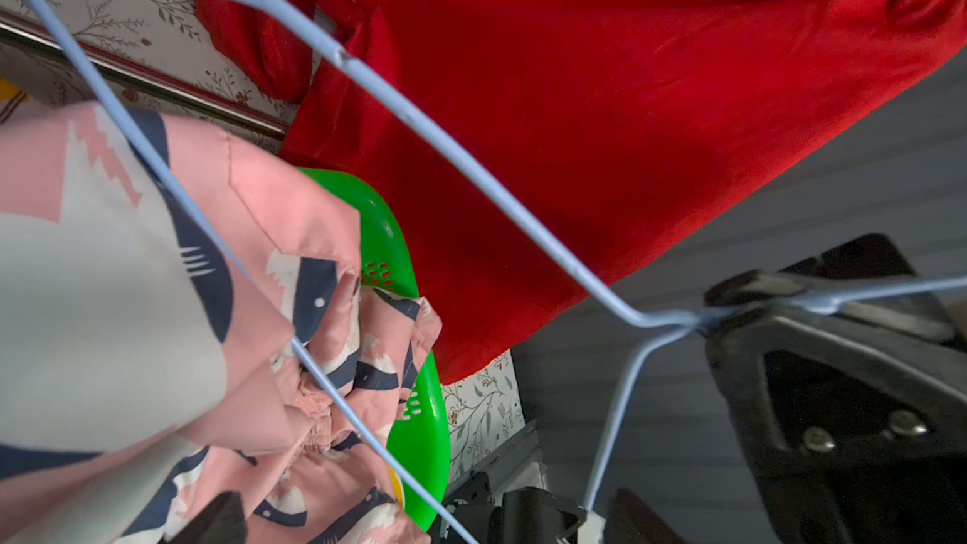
<question>what sideways move puts the gripper in line with the pink shorts at (82, 301)?</question>
<answer>7.8 cm left</answer>
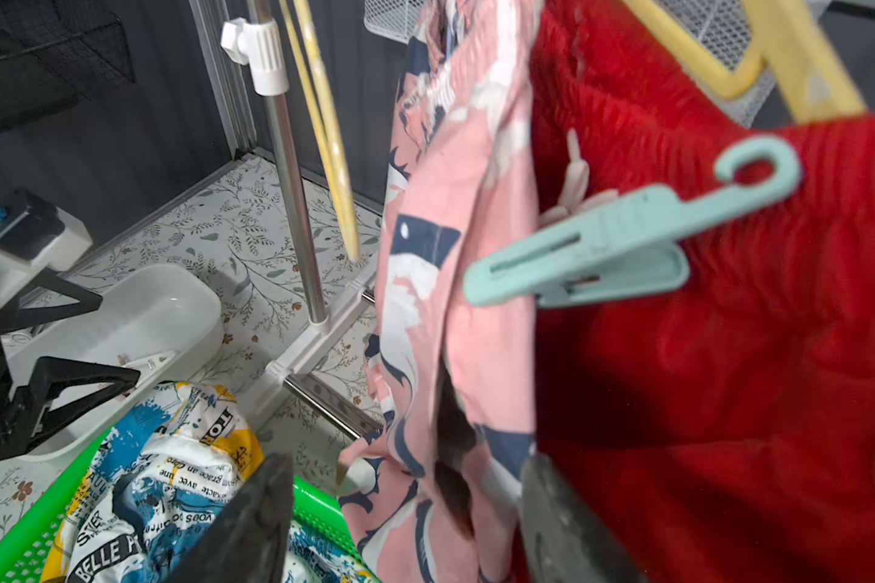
<question>what sideways move puts the gripper in line with the mint clothespin at (605, 243)?</question>
<answer>4.6 cm right</answer>
